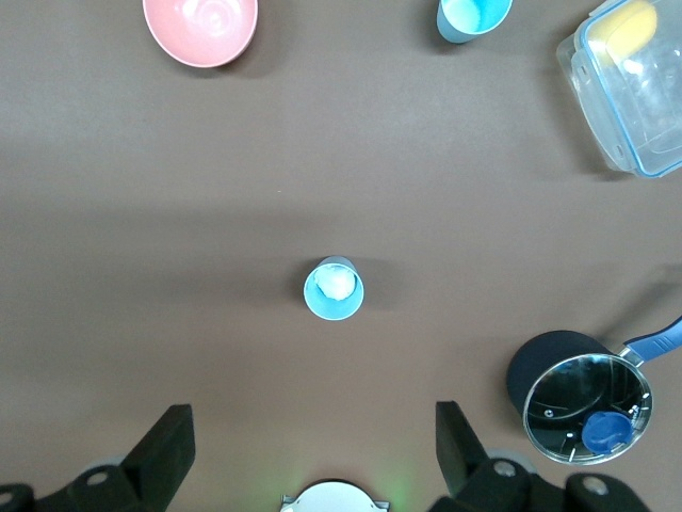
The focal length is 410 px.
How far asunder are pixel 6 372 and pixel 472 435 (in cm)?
81.2

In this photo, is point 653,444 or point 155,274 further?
point 653,444

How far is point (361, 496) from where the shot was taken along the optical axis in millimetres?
683

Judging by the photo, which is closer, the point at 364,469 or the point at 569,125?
the point at 569,125

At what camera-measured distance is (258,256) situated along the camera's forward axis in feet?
1.979

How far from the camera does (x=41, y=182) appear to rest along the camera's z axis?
1.924 feet

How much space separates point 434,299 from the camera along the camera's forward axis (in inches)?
23.98

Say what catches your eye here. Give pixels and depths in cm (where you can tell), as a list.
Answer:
- pink bowl (200, 27): 51.9 cm
- saucepan (582, 397): 60.5 cm
- clear container (629, 91)
- whitish-bottomed cup (334, 289): 58.4 cm

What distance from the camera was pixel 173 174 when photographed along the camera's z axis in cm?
57.7

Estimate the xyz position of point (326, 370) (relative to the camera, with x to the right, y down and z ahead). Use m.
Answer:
(-0.027, 0.177, 0.645)

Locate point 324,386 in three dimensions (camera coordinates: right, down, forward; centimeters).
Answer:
(-3.0, 20.4, 65.3)

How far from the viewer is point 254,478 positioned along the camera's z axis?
702mm

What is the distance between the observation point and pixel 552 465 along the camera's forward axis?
2.213ft

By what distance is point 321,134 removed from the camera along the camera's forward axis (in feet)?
1.826

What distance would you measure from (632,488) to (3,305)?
3.459 ft

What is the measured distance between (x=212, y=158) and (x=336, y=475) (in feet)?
1.796

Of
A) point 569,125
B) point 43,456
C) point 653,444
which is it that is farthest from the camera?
point 43,456

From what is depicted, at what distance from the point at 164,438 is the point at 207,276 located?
511mm
